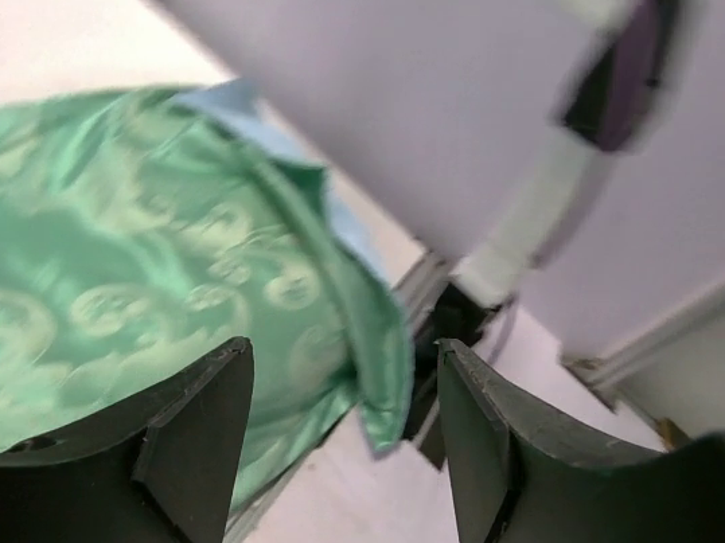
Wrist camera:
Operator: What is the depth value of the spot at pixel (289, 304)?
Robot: Approximately 48.9 centimetres.
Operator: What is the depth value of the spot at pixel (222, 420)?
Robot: Approximately 11.5 centimetres.
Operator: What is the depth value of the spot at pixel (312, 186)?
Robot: Approximately 57.6 centimetres.
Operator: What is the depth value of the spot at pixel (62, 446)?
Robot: Approximately 7.2 centimetres.
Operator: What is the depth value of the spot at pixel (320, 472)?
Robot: Approximately 50.4 centimetres.
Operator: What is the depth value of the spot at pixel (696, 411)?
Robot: Approximately 86.3 centimetres.
